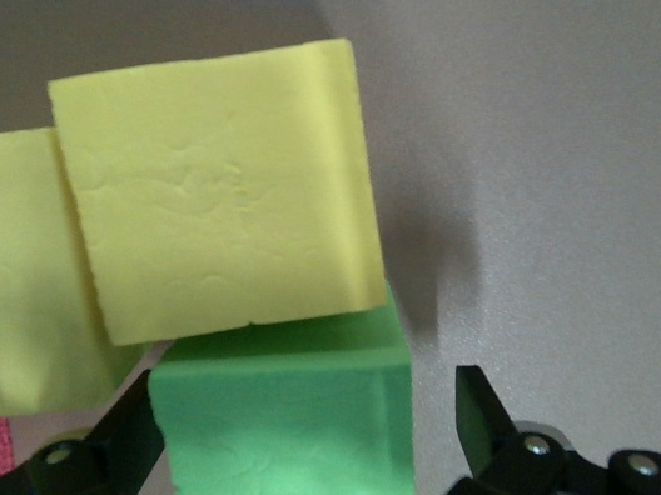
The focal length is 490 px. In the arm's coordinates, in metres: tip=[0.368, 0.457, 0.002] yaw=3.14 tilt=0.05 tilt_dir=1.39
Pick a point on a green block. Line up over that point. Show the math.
Green block: pixel (291, 408)
Going straight down, the gripper lands at: (313, 372)
Error right in the image ≈ -0.001 m
Error up in the image ≈ 0.021 m, ignoring height (the point only appears below the landing spot because of the viewpoint)
Image right, in the arm's axes = (cos(yaw), sin(yaw)) = (cos(3.14), sin(3.14)) = (-1.000, 0.002)
Image up, in the arm's axes = (-sin(yaw), cos(yaw)) = (-0.002, -1.000)
Move = error right × image right + error up × image up = -0.001 × (-1.000, 0.002) + 0.021 × (-0.002, -1.000) = (0.001, -0.021) m
Goal = tip + move = (0.368, 0.457) + (0.001, -0.021) = (0.369, 0.436) m
Distance to move = √(0.001² + (-0.021)²) = 0.021 m
Lined up before the move (within 0.02 m)? 0.021 ≥ 0.02, so no
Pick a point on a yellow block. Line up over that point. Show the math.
Yellow block: pixel (219, 170)
Going straight down, the gripper lands at: (313, 372)
Error right in the image ≈ -0.015 m
Error up in the image ≈ 0.075 m
Image right, in the arm's axes = (cos(yaw), sin(yaw)) = (cos(3.14), sin(3.14)) = (-1.000, 0.002)
Image up, in the arm's axes = (-sin(yaw), cos(yaw)) = (-0.002, -1.000)
Move = error right × image right + error up × image up = -0.015 × (-1.000, 0.002) + 0.075 × (-0.002, -1.000) = (0.015, -0.075) m
Goal = tip + move = (0.368, 0.457) + (0.015, -0.075) = (0.383, 0.382) m
Distance to move = √(0.015² + (-0.075)²) = 0.076 m
Lined up before the move (within 0.02 m)? 0.076 ≥ 0.02, so no
